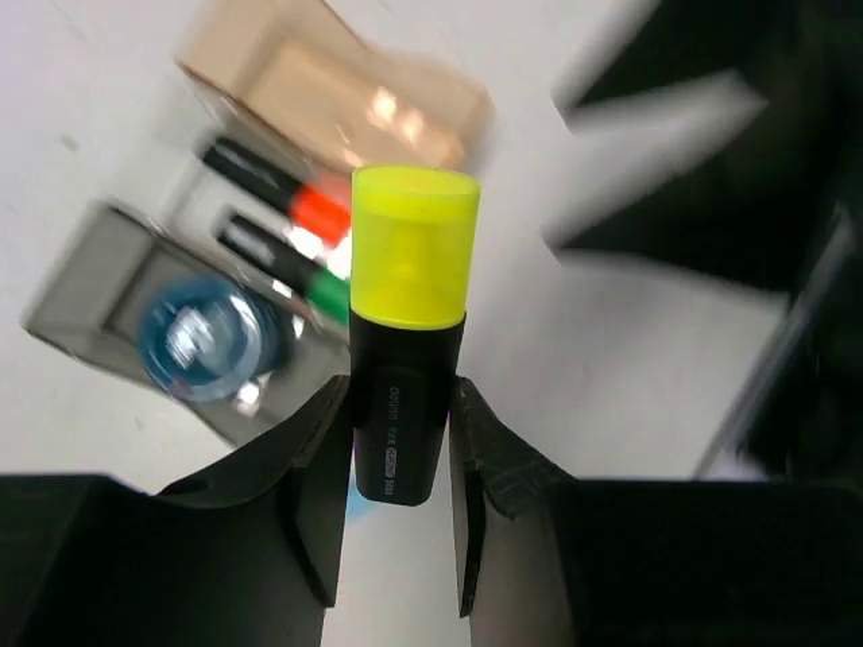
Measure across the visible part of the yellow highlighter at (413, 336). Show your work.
Physical size ≈ 2.7 cm
Opposite edges: (349, 335), (461, 337)
Size in pixels = √((461 − 349)² + (337 − 335)²) = 112 px
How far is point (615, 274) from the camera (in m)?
0.37
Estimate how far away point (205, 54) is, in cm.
32.0
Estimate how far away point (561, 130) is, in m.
0.37
